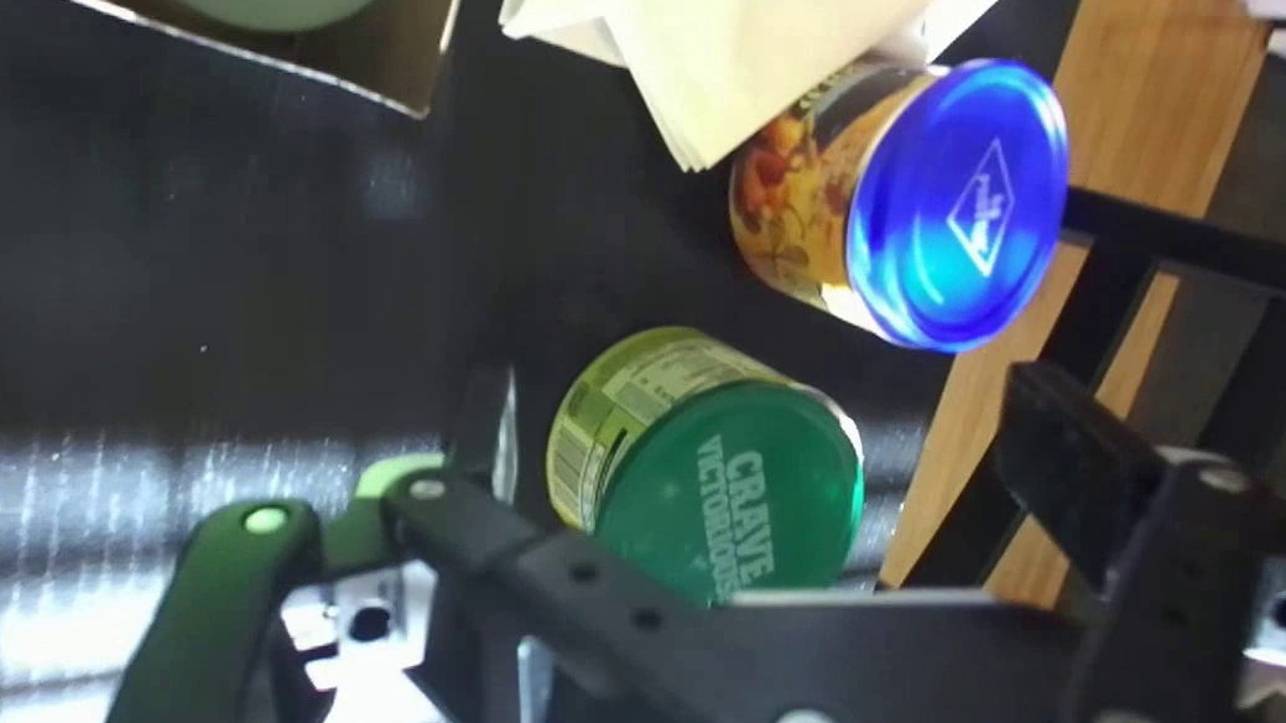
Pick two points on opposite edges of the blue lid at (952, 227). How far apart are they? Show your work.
True size ~ 8.5 cm
Endpoints: (923, 347), (994, 61)
Size in pixels = sqrt((994 - 923)**2 + (347 - 61)**2) = 295 px
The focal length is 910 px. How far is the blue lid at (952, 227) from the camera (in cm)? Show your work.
Distance = focal length * true size / size in pixels = 910 * 8.5 / 295 = 26.2 cm
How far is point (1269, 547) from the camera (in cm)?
10.1
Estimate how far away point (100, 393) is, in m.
0.24
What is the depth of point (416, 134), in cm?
25.5
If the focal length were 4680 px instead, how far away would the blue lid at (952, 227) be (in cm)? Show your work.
Distance = focal length * true size / size in pixels = 4680 * 8.5 / 295 = 134.8 cm
